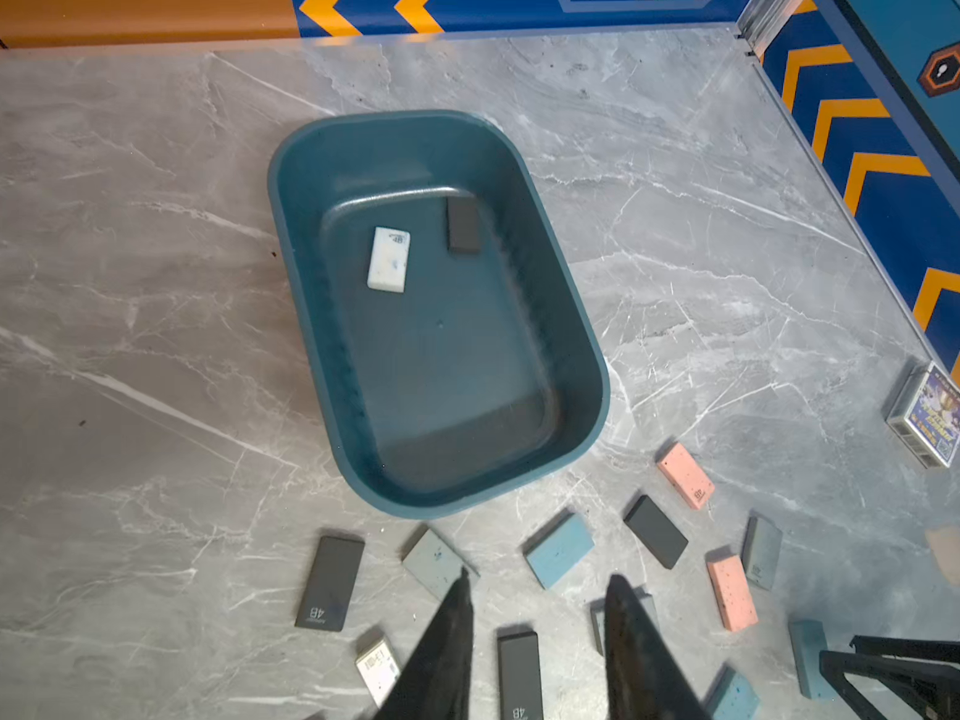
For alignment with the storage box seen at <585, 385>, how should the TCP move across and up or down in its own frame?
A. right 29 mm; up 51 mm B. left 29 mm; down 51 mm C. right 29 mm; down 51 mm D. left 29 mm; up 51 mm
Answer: C
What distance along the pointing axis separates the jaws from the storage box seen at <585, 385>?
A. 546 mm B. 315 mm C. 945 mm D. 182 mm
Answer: D
